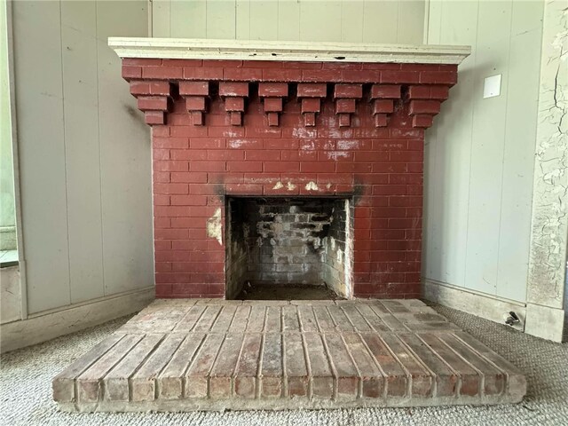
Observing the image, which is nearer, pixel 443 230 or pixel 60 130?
pixel 60 130

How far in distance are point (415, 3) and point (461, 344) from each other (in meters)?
2.77

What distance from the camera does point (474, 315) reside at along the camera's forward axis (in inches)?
84.0

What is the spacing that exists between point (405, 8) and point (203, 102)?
2011 millimetres

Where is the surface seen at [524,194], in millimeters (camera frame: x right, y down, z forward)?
(1732, -131, 1928)

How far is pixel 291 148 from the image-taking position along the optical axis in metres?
2.09

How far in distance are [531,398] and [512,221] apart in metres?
1.18

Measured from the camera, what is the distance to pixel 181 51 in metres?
1.85

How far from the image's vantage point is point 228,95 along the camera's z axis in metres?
1.94

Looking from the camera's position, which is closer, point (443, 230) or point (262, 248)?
point (443, 230)

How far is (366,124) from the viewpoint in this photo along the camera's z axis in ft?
6.92

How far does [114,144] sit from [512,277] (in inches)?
126

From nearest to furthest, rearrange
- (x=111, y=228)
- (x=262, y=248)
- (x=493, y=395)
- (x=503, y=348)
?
1. (x=493, y=395)
2. (x=503, y=348)
3. (x=111, y=228)
4. (x=262, y=248)

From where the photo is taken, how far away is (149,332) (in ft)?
5.21

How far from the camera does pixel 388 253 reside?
2.17 meters

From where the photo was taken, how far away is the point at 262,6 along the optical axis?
238 cm

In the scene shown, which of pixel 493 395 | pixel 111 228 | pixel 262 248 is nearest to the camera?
pixel 493 395

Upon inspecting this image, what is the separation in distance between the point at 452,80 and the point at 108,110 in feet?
8.54

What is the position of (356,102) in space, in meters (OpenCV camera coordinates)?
(0.56, -0.85, 2.07)

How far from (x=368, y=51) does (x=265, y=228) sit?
5.85 feet

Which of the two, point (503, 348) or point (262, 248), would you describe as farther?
point (262, 248)

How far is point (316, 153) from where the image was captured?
2.10 meters

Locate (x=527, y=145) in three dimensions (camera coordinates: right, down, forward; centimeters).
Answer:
(173, -48, 191)
